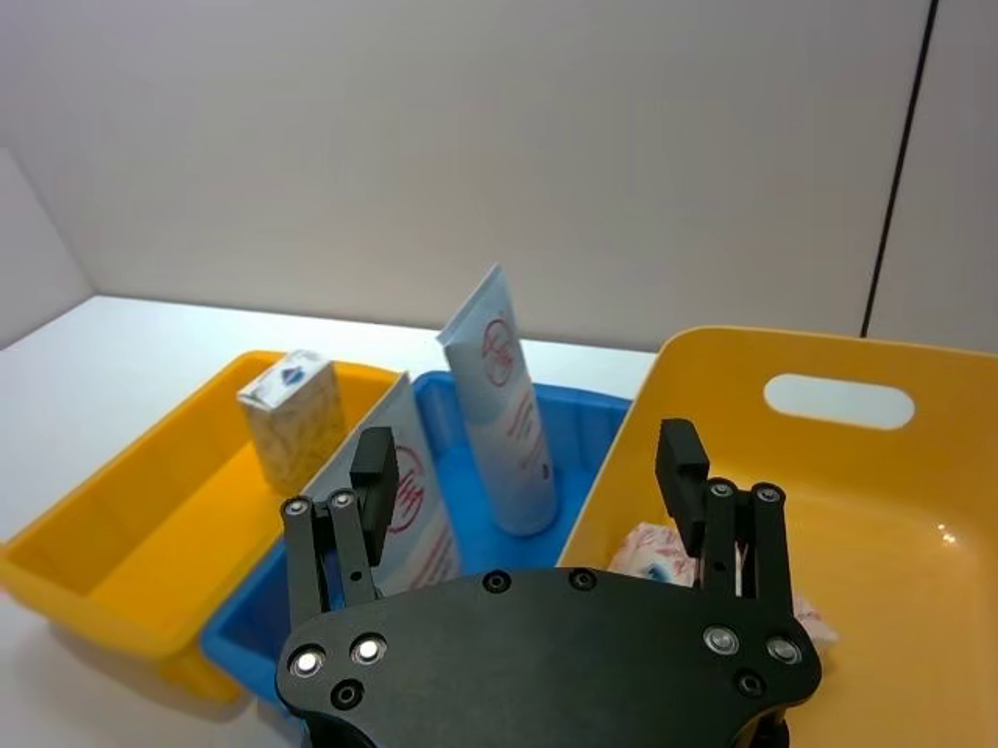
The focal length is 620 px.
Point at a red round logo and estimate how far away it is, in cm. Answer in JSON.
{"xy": [496, 342], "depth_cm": 32.4}
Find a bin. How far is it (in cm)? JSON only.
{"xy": [892, 510], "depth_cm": 36.1}
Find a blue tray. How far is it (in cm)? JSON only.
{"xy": [244, 635], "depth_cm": 31.5}
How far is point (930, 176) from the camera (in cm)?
38.3
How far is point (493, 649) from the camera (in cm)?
10.5
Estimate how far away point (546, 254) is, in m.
0.53
